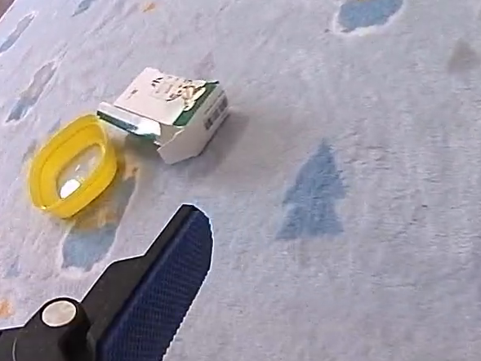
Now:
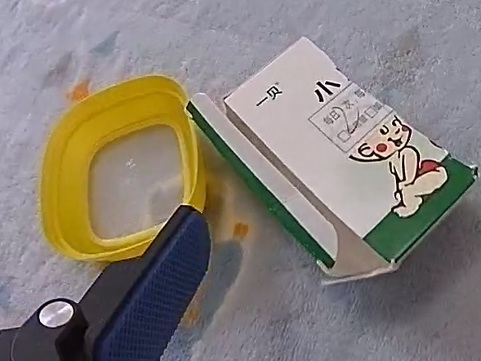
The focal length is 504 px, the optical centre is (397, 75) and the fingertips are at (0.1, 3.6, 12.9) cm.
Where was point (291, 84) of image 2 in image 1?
[141, 86]
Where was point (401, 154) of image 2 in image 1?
[187, 90]
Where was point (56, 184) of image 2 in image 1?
[39, 191]
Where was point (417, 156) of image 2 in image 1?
[193, 88]
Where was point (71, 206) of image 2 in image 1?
[49, 196]
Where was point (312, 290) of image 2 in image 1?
[168, 178]
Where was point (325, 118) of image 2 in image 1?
[156, 91]
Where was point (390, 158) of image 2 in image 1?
[183, 93]
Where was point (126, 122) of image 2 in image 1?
[71, 152]
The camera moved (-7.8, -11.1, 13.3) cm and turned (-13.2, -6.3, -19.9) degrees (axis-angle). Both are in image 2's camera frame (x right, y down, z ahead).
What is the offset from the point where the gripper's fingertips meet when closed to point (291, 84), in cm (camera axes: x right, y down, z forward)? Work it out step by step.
Same point in image 1: (141, 86)
Lens distortion: large, but it mostly cancels out here
Without the rotation = (141, 86) rotated by (13.2, 6.3, 19.9) degrees = (229, -106)
Shift in y = -106 - 84 = -190 px
Pixels from centre = -106 - 75 = -181 px
Depth = (focal length * move down - pixels from centre * move ahead) / shift = (504 * (-11.1) - (-181) * 13.3) / (-190) = (-5594.4 - (-2407.3)) / (-190) = -3187.1 / (-190) = 16.8 cm
Right of the camera = (x - centre x) * depth / focal length = (291 - 397) * 16.8 / 504 = -3.5 cm
Down from the camera = (y - centre y) * depth / focal length = (84 - 75) * 16.8 / 504 = 0.3 cm
From the fingertips = (right, down, depth) - fingertips = (-3.5, 0.3, 16.8) - (0.1, 3.6, 12.9) = (-3.6, -3.3, 3.9) cm
Between the fingers? no
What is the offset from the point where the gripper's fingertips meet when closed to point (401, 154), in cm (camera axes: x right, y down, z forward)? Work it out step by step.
Same point in image 1: (187, 90)
Lens distortion: large, but it mostly cancels out here
Without the rotation = (187, 90) rotated by (13.2, 6.3, 19.9) degrees = (270, -87)
Shift in y = -87 - 154 = -241 px
Pixels from centre = -87 - 75 = -162 px
Depth = (focal length * move down - pixels from centre * move ahead) / shift = (504 * (-11.1) - (-162) * 13.3) / (-241) = (-5594.4 - (-2154.6)) / (-241) = -3439.8 / (-241) = 14.3 cm
Right of the camera = (x - centre x) * depth / focal length = (401 - 397) * 14.3 / 504 = 0.1 cm
Down from the camera = (y - centre y) * depth / focal length = (154 - 75) * 14.3 / 504 = 2.2 cm
From the fingertips = (right, down, depth) - fingertips = (0.1, 2.2, 14.3) - (0.1, 3.6, 12.9) = (0.0, -1.4, 1.4) cm
Between the fingers? no
